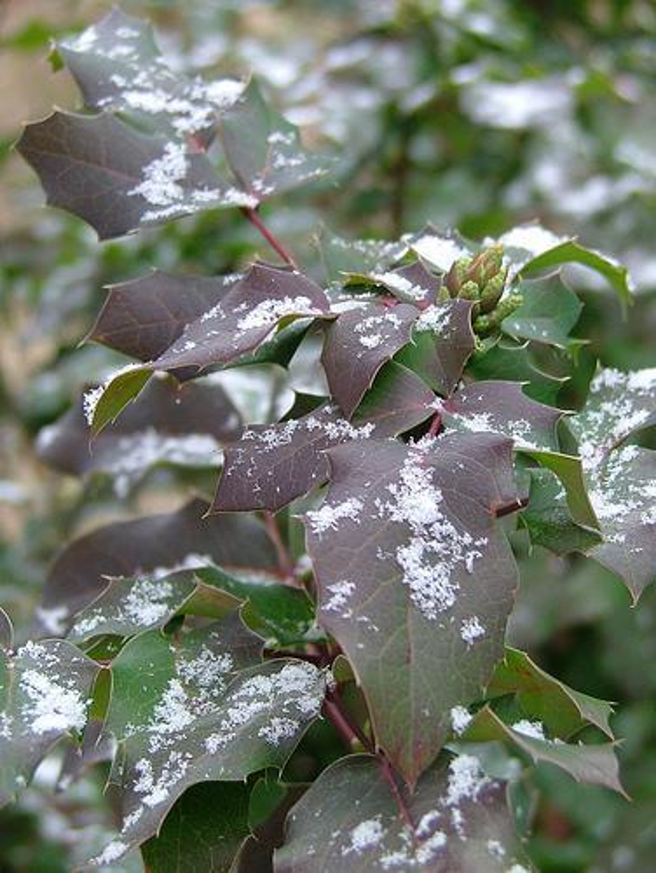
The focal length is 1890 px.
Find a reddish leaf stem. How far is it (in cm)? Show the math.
Pixel: (367, 744)
Endpoints: (327, 695), (414, 835)
Apparent size = √((414 − 327)² + (835 − 695)²) = 165 px
Real size ≈ 2.9 cm
Distance = focal length × real size / apparent size = 1890 × 2.9 / 165 = 33.2 cm
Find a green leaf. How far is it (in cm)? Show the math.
Pixel: (414, 580)
Endpoints: (410, 783), (421, 444)
Apparent size = √((421 − 410)² + (783 − 444)²) = 339 px
Real size ≈ 5.2 cm
Distance = focal length × real size / apparent size = 1890 × 5.2 / 339 = 29.0 cm
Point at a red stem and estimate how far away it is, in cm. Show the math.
Pixel: (280, 547)
Endpoints: (266, 510), (295, 584)
Apparent size = √((295 − 266)² + (584 − 510)²) = 79 px
Real size ≈ 1.7 cm
Distance = focal length × real size / apparent size = 1890 × 1.7 / 79 = 40.7 cm
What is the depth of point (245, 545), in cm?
41.3
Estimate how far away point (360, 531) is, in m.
0.29
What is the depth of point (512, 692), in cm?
32.6
